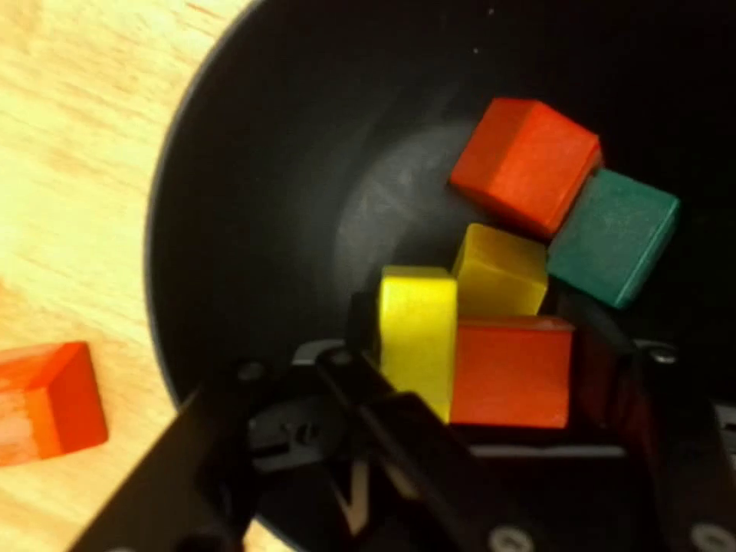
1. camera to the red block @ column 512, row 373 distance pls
It's roughly 0.148 m from the lens.
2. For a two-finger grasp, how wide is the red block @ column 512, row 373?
Maybe 0.031 m.
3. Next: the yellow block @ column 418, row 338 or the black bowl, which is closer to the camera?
The yellow block, by the look of it.
